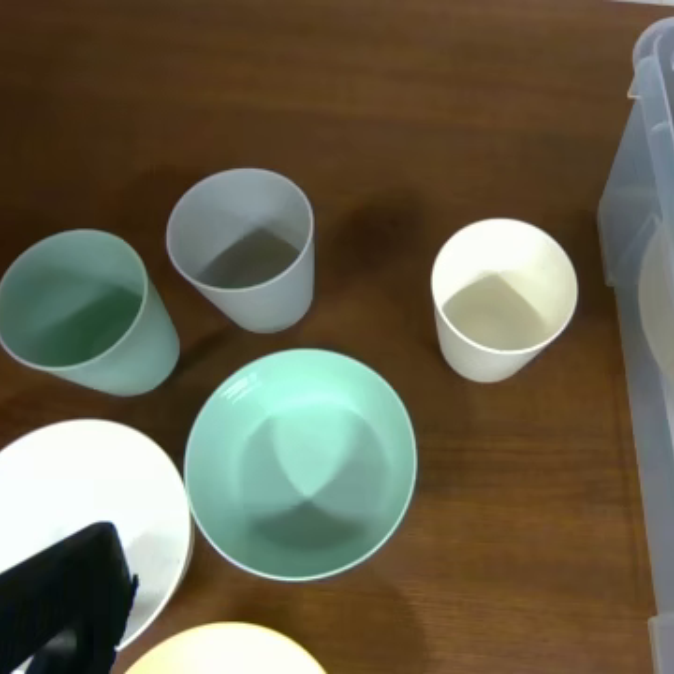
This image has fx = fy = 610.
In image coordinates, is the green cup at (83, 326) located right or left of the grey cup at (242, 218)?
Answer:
left
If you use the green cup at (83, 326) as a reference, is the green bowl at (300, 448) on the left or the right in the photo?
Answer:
right
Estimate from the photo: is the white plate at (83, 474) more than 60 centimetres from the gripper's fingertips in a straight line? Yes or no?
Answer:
no
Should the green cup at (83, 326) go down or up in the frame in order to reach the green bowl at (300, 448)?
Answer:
down
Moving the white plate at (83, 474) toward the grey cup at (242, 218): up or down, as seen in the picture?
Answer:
up
